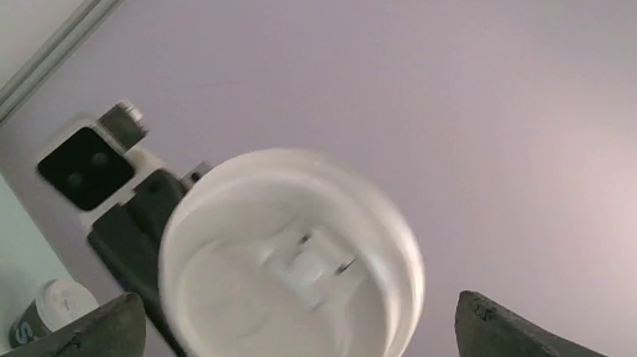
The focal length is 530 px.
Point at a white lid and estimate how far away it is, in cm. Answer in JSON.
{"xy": [292, 282], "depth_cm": 16.5}
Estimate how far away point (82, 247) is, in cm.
94.0
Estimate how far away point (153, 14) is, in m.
0.845
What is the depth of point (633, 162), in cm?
71.2
